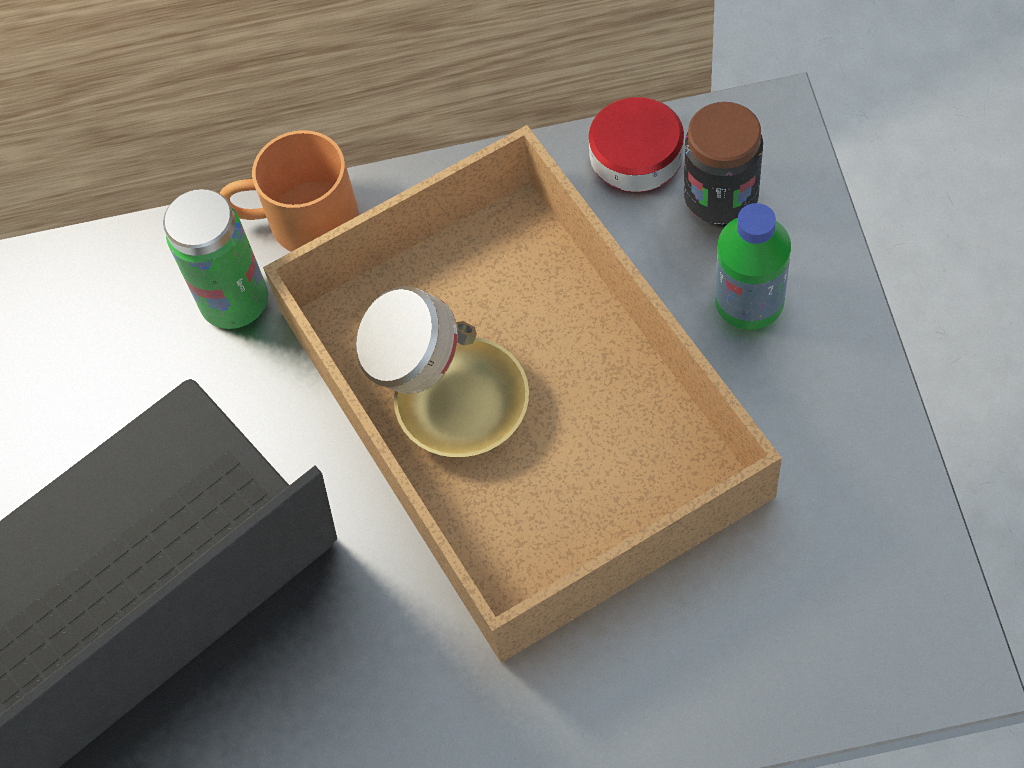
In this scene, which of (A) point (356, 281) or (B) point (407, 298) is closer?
(B) point (407, 298)

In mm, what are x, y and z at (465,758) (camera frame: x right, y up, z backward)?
(-35, -285, -1279)

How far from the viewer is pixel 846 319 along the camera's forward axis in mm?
1429

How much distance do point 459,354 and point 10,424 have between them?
39.3 centimetres

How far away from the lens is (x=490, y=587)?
133.9cm

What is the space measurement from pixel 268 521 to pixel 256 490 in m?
0.199

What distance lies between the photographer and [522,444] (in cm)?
139.5

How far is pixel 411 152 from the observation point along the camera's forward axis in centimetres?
213.3

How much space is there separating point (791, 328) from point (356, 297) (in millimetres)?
378

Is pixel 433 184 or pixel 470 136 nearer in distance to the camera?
pixel 433 184

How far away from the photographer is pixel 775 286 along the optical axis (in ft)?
4.523

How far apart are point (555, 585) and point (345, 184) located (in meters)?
0.420

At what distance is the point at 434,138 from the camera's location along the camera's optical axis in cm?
211.7

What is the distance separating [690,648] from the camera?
4.283 feet

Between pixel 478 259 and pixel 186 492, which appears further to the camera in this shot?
pixel 478 259

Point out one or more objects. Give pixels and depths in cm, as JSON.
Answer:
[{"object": "bottle", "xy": [752, 268], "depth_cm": 135.1}, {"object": "bowl", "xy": [467, 403], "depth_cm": 141.3}]

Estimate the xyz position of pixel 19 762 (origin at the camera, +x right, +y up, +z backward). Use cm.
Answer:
(-35.6, -27.3, -121.3)

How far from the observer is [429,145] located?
6.979 feet
